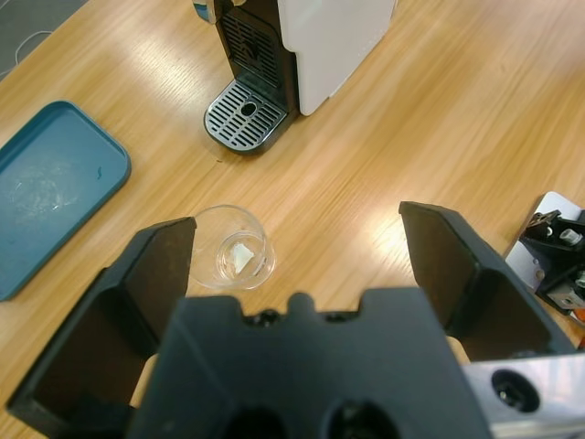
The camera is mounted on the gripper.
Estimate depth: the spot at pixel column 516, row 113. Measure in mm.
330
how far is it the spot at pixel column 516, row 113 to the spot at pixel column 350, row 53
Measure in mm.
218
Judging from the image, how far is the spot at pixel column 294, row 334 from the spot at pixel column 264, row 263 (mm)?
256
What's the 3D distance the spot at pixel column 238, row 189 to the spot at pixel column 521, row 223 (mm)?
324
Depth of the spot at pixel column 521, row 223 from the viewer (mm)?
299
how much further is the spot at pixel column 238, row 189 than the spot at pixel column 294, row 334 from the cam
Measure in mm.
275
